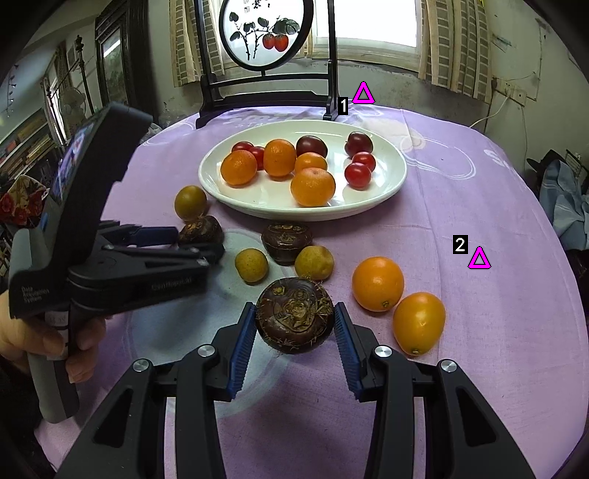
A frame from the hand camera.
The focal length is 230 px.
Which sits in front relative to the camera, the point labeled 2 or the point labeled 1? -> the point labeled 2
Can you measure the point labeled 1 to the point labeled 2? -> 103.4 cm
